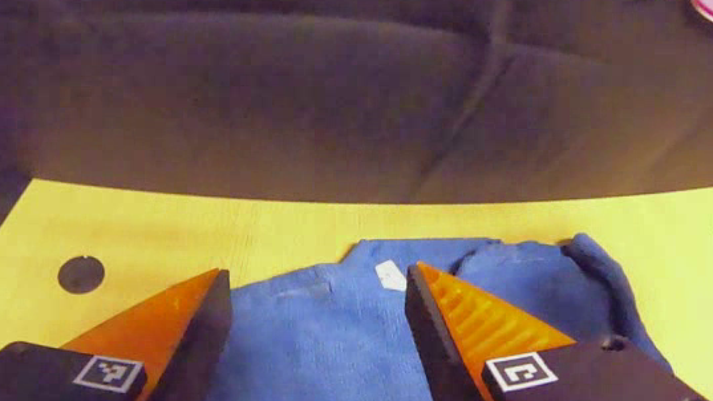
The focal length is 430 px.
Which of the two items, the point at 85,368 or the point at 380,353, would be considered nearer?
the point at 85,368

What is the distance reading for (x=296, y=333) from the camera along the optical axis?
1.195 feet

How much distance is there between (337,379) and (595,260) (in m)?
0.30

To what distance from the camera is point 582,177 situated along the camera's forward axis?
0.47 metres

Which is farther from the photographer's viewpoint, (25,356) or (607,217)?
(607,217)

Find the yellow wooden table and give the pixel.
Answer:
[23, 278]

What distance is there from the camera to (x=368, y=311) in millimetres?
391

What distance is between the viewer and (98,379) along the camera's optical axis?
0.238ft

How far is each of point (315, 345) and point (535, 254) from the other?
0.26 m

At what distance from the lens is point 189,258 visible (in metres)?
0.42

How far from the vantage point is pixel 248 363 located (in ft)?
1.11

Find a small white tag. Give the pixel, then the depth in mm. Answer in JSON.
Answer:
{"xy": [391, 276], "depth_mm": 420}

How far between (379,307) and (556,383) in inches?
12.75

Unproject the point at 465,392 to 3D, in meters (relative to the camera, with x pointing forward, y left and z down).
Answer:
(0.096, -0.028, 0.057)

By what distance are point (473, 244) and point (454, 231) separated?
28 mm

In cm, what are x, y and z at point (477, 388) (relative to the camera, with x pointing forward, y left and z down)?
(8.9, -2.9, 5.1)

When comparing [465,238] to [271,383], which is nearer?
[271,383]

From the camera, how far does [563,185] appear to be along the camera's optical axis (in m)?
0.48

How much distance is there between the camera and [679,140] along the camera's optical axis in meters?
0.42
